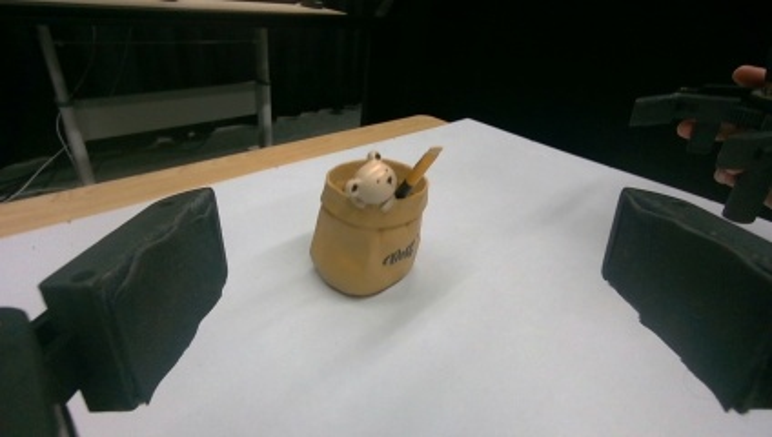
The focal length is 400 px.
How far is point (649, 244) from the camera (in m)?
0.07
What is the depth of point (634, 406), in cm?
23.6
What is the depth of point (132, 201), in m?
0.39
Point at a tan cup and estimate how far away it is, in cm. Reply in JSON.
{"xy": [365, 241], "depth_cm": 26.6}
